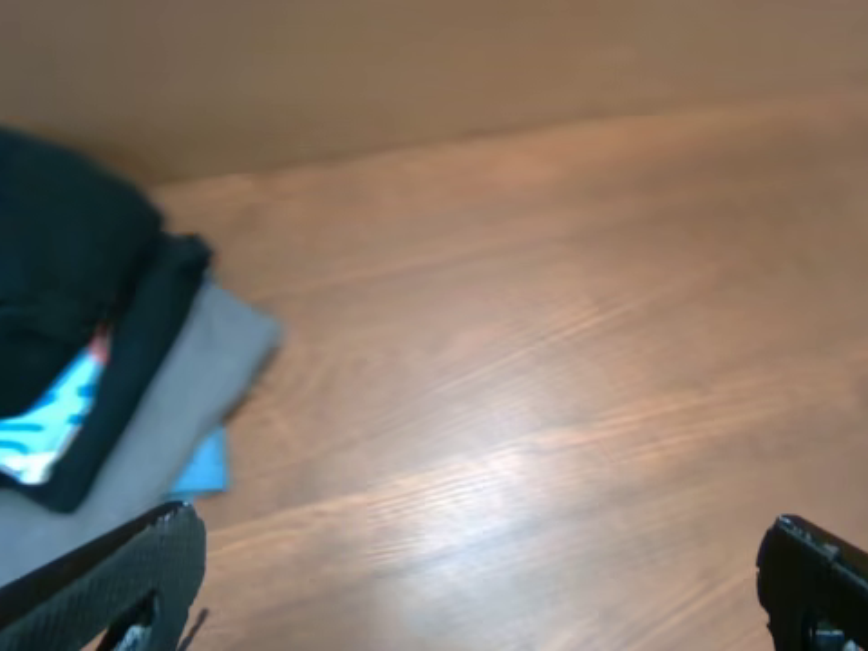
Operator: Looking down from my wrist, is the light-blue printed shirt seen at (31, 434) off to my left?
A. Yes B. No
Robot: A
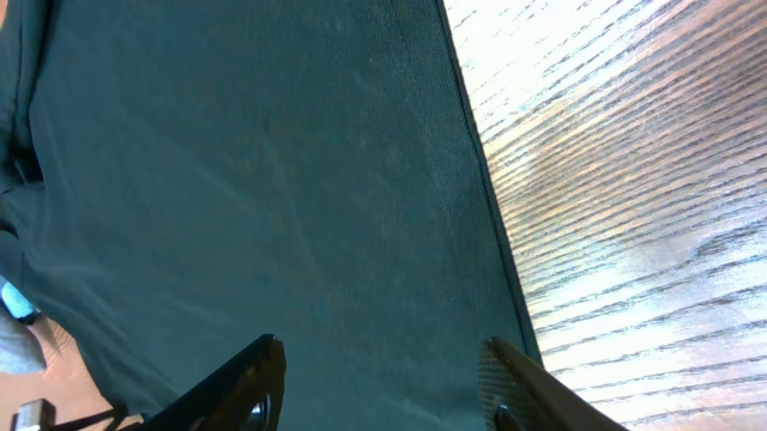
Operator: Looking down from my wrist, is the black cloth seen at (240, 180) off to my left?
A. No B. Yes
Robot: B
